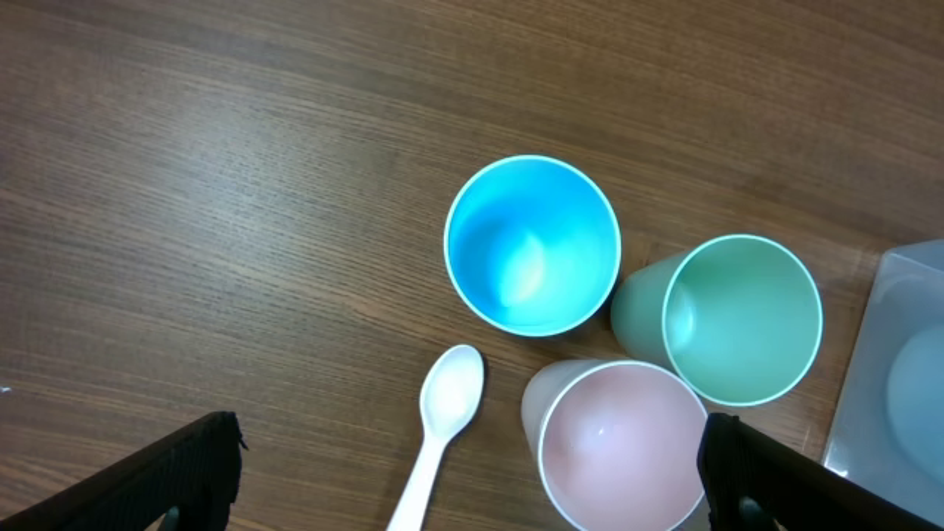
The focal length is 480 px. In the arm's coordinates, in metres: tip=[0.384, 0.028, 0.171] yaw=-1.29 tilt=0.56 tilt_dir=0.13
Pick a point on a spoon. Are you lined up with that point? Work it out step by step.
Spoon: at (450, 396)
Going straight down, the gripper lands at: (439, 356)
Offset right in the image ~ 0.007 m
Offset up in the image ~ -0.021 m
Image right, in the arm's axes = (cos(yaw), sin(yaw)) = (cos(-1.29), sin(-1.29)) = (0.277, -0.961)
Image up, in the arm's axes = (-sin(yaw), cos(yaw)) = (0.961, 0.277)
Move = offset right * image right + offset up * image up = 0.007 * (0.277, -0.961) + (-0.021) * (0.961, 0.277) = (-0.018, -0.013) m
Goal = tip + move = (0.384, 0.028) + (-0.018, -0.013) = (0.366, 0.015) m
Length of the move = sqrt((-0.018)**2 + (-0.013)**2) = 0.022 m
Lined up (within 0.02 m)? 0.022 >= 0.02, so no
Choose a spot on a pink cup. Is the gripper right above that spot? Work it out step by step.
Pink cup: at (614, 415)
Going straight down, the gripper lands at: (439, 356)
Offset right in the image ~ 0.093 m
Offset up in the image ~ -0.028 m
Image right, in the arm's axes = (cos(yaw), sin(yaw)) = (cos(-1.29), sin(-1.29)) = (0.277, -0.961)
Image up, in the arm's axes = (-sin(yaw), cos(yaw)) = (0.961, 0.277)
Move = offset right * image right + offset up * image up = 0.093 * (0.277, -0.961) + (-0.028) * (0.961, 0.277) = (-0.001, -0.097) m
Goal = tip + move = (0.384, 0.028) + (-0.001, -0.097) = (0.383, -0.069) m
Length of the move = sqrt((-0.001)**2 + (-0.097)**2) = 0.097 m
Lined up (within 0.02 m)? 0.097 >= 0.02, so no
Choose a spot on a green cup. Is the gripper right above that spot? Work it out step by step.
Green cup: at (719, 309)
Going straight down, the gripper lands at: (439, 356)
Offset right in the image ~ 0.159 m
Offset up in the image ~ 0.029 m
Image right, in the arm's axes = (cos(yaw), sin(yaw)) = (cos(-1.29), sin(-1.29)) = (0.277, -0.961)
Image up, in the arm's axes = (-sin(yaw), cos(yaw)) = (0.961, 0.277)
Move = offset right * image right + offset up * image up = 0.159 * (0.277, -0.961) + 0.029 * (0.961, 0.277) = (0.072, -0.145) m
Goal = tip + move = (0.384, 0.028) + (0.072, -0.145) = (0.456, -0.117) m
Length of the move = sqrt(0.072**2 + (-0.145)**2) = 0.162 m
Lined up (within 0.02 m)? 0.162 >= 0.02, so no
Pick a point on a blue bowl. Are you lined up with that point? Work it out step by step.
Blue bowl: at (533, 229)
Going straight down, the gripper lands at: (439, 356)
Offset right in the image ~ 0.053 m
Offset up in the image ~ 0.074 m
Image right, in the arm's axes = (cos(yaw), sin(yaw)) = (cos(-1.29), sin(-1.29)) = (0.277, -0.961)
Image up, in the arm's axes = (-sin(yaw), cos(yaw)) = (0.961, 0.277)
Move = offset right * image right + offset up * image up = 0.053 * (0.277, -0.961) + 0.074 * (0.961, 0.277) = (0.086, -0.030) m
Goal = tip + move = (0.384, 0.028) + (0.086, -0.030) = (0.470, -0.002) m
Length of the move = sqrt(0.086**2 + (-0.030)**2) = 0.091 m
Lined up (within 0.02 m)? 0.091 >= 0.02, so no
